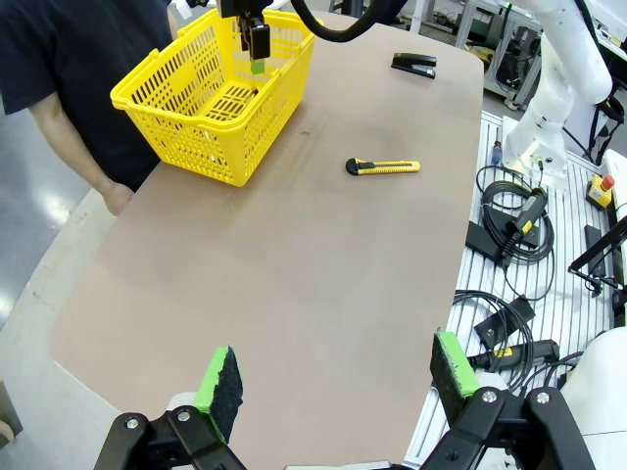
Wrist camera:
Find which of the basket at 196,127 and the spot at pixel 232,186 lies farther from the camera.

the spot at pixel 232,186

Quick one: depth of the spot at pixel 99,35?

52.1 cm, roughly.

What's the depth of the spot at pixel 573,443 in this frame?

6.3 cm from the camera.

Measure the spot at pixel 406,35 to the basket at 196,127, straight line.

Just about 80.8 cm.

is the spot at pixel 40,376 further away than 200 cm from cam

no

